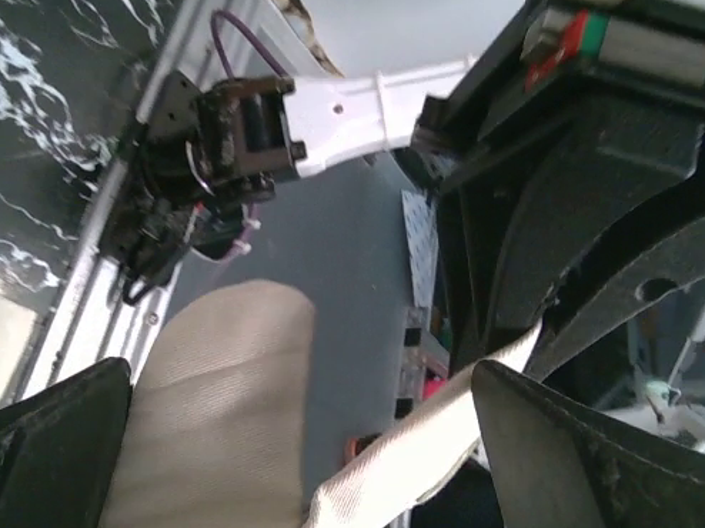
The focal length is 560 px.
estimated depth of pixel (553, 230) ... 13.1 cm
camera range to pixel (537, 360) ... 16.5 cm
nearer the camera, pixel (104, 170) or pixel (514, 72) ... pixel (514, 72)
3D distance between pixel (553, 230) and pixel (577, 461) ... 5.6 cm
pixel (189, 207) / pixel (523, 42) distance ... 40.6 cm
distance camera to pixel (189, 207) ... 48.9 cm
